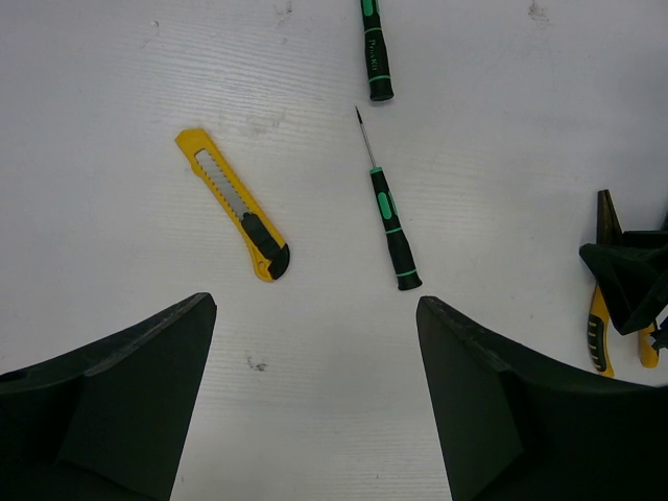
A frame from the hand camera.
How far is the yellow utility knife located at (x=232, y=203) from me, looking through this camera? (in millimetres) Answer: 306 millimetres.
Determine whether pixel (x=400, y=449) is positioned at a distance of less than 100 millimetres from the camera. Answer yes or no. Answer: no
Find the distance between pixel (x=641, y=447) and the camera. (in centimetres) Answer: Close to 4.8 centimetres.
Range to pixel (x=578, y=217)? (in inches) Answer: Around 13.4 inches.
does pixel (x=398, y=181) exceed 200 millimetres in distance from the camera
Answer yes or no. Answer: yes
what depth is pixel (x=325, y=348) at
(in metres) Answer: 0.332 metres or so.
